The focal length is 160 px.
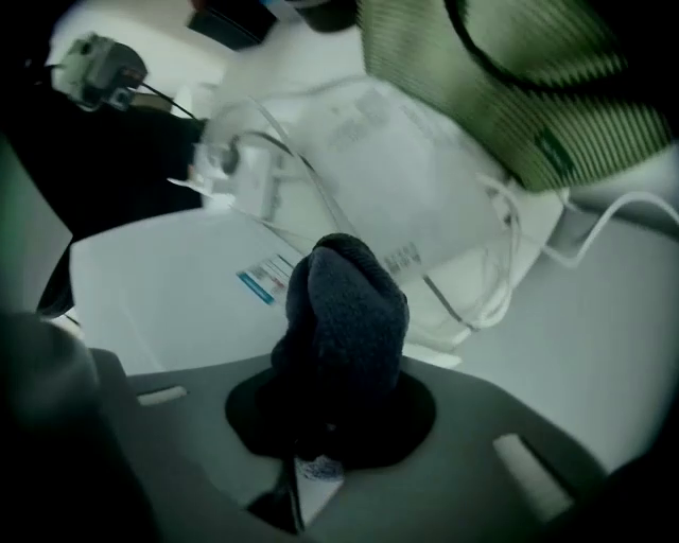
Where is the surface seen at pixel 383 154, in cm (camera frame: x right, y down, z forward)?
(4.6, -11.7, 14.1)

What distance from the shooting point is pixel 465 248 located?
153 mm

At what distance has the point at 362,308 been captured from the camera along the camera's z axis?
7.8 cm

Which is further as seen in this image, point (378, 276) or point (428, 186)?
point (428, 186)

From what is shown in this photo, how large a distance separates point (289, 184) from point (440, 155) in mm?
182

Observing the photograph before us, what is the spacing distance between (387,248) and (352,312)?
0.125 metres

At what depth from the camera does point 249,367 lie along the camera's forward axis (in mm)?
81

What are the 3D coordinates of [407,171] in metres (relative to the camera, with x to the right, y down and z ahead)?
(0.070, -0.099, 0.142)

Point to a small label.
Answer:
[266,279]

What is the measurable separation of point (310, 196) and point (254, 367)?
0.620ft

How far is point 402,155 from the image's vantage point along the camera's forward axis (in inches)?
5.37

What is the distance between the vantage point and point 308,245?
0.763 ft

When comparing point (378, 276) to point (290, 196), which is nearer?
point (378, 276)

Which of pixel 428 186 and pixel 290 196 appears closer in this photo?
pixel 428 186

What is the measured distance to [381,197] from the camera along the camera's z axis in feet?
0.530

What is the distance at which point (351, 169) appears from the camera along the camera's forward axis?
0.157 m

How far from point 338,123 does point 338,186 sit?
0.071 meters

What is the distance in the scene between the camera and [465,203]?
134 millimetres

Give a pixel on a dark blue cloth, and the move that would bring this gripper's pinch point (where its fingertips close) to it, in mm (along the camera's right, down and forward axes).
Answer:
(350,298), offset (13, -38, -28)
